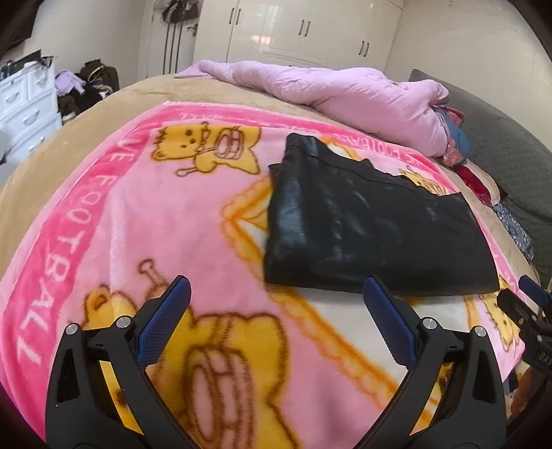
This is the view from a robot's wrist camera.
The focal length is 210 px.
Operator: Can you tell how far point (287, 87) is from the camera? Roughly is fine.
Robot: That's 0.82 m.
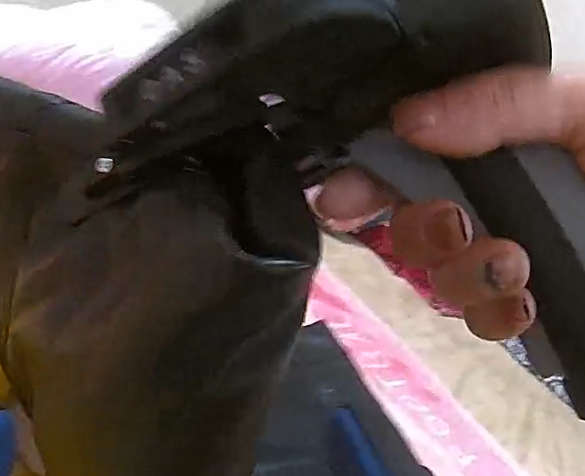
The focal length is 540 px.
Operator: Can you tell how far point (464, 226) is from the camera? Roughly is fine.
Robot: That's 0.14 m.
